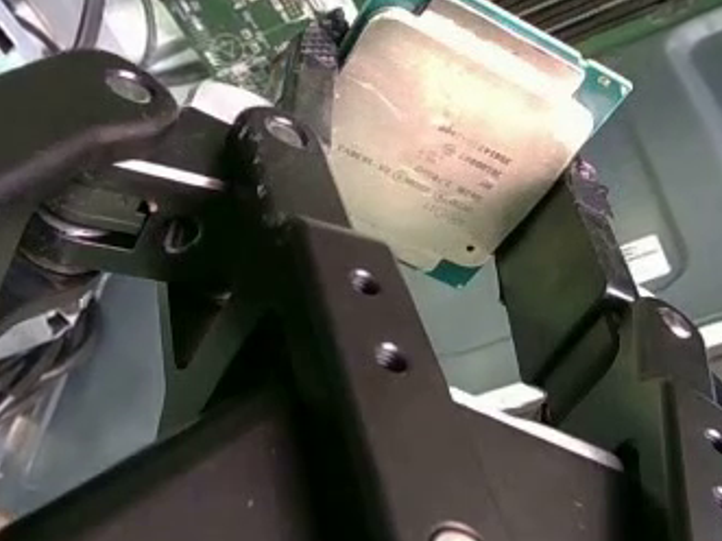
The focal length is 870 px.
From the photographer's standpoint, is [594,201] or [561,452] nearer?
[561,452]

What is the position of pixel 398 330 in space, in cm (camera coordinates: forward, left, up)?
(8.5, -0.4, -0.6)

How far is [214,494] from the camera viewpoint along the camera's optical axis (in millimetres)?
68

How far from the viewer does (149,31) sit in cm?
32.8

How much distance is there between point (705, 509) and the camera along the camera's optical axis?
0.280ft

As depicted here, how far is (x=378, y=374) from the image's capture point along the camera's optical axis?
0.078m

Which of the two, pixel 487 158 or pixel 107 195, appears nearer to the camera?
pixel 107 195

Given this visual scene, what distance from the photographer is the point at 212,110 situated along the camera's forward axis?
0.402 feet

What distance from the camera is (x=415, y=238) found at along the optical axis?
15.7 centimetres

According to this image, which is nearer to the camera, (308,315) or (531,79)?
(308,315)

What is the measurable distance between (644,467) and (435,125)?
68 millimetres

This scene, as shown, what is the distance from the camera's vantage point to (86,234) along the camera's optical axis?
0.104 meters

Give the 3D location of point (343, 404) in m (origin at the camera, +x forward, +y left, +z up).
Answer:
(0.074, 0.001, -0.011)

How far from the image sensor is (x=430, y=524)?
0.218 feet

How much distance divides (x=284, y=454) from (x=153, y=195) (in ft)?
0.144

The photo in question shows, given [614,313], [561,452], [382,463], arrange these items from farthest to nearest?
[614,313] → [561,452] → [382,463]

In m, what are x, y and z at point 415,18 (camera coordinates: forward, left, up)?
(0.133, -0.009, 0.040)

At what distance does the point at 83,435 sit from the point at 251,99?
0.648 ft

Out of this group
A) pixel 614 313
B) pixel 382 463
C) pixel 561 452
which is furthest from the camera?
pixel 614 313

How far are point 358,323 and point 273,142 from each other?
37 mm

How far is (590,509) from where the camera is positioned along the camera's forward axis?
87mm

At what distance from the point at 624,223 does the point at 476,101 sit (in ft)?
0.403

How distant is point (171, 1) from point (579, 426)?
242 millimetres
